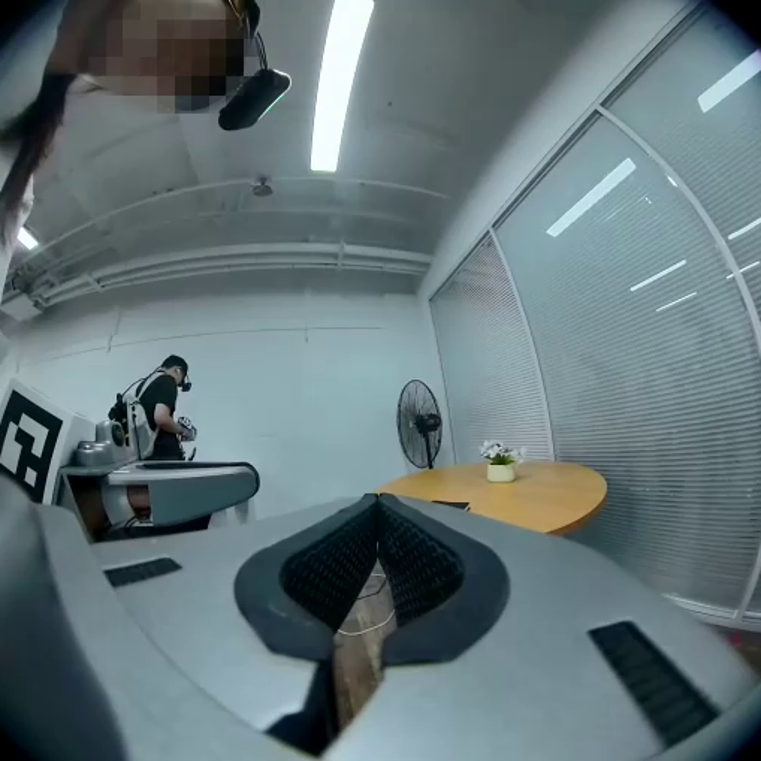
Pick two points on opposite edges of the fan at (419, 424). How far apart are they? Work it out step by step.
True size ≈ 38.7 cm
Edge pixels: (398, 424), (441, 424)
Size in pixels = 441 - 398 = 43 px
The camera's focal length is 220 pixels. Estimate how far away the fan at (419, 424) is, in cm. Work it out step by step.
Depth = focal length × true size / size in pixels = 220 × 38.7 / 43 = 198.0 cm
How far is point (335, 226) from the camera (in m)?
2.421
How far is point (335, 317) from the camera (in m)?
2.454
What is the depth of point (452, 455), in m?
2.171
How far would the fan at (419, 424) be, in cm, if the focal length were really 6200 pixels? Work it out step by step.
Depth = focal length × true size / size in pixels = 6200 × 38.7 / 43 = 5580.0 cm
